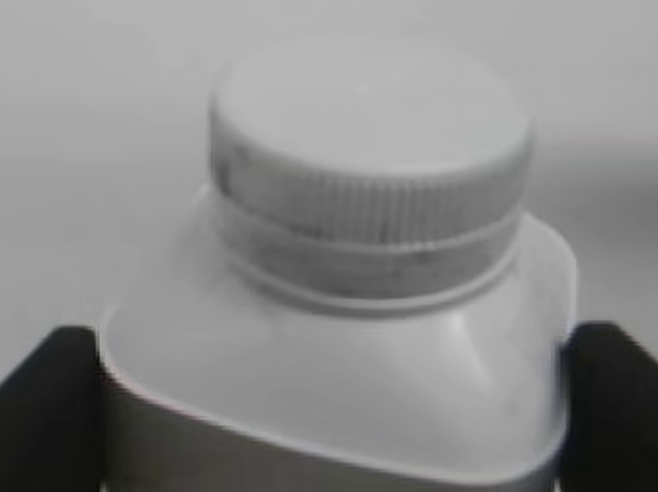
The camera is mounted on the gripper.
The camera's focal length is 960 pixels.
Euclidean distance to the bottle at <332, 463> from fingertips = 28mm.
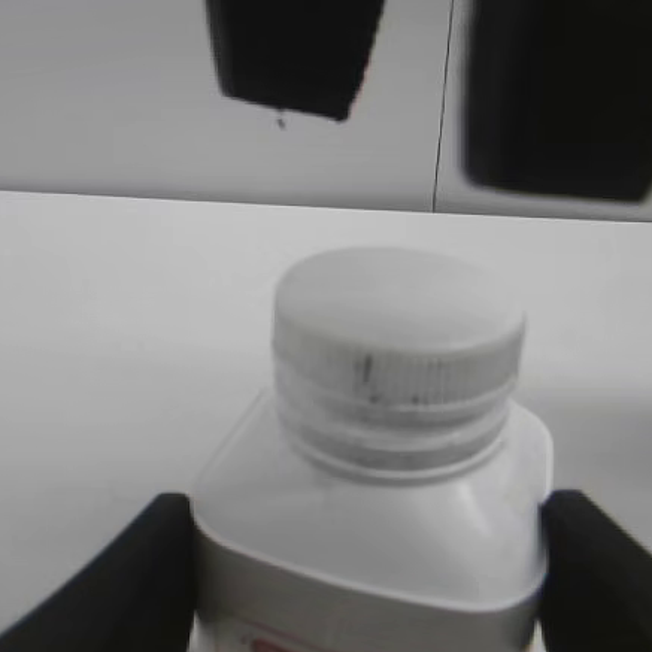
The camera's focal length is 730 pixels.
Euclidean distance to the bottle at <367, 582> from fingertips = 28mm.
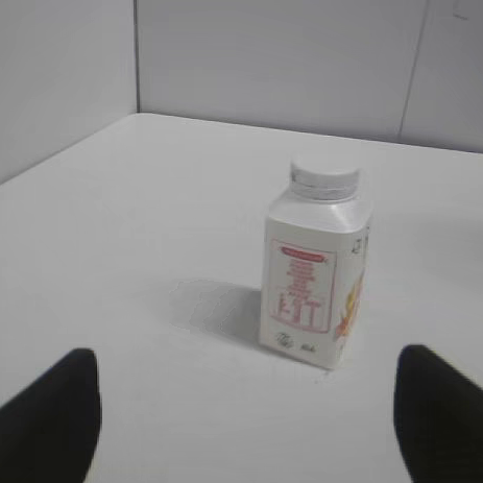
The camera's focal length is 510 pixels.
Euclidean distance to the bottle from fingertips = 221mm.
